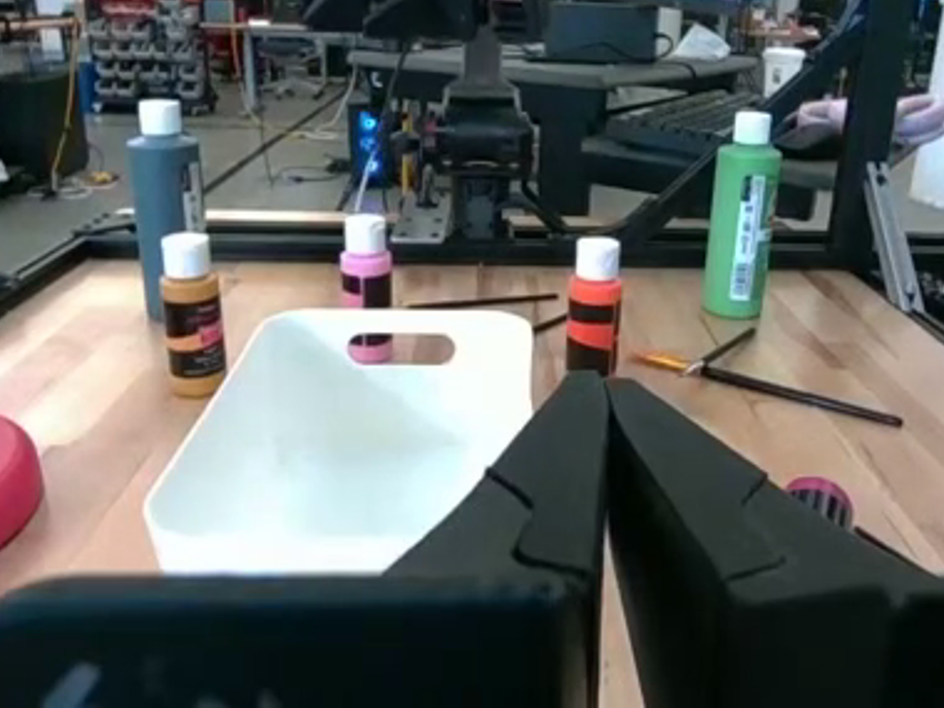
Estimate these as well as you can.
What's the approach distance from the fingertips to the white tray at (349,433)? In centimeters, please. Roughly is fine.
27 cm.
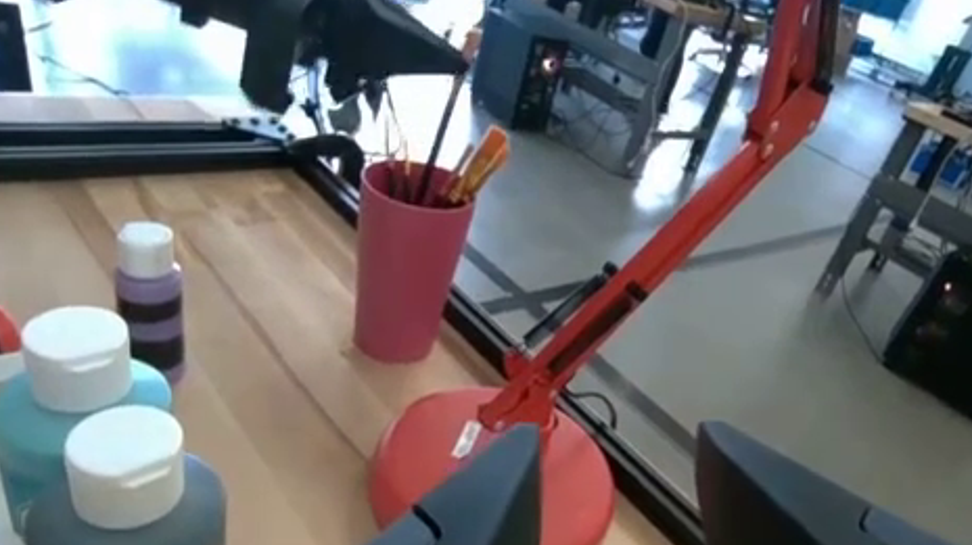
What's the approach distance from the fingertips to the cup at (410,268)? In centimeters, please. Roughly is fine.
34 cm.
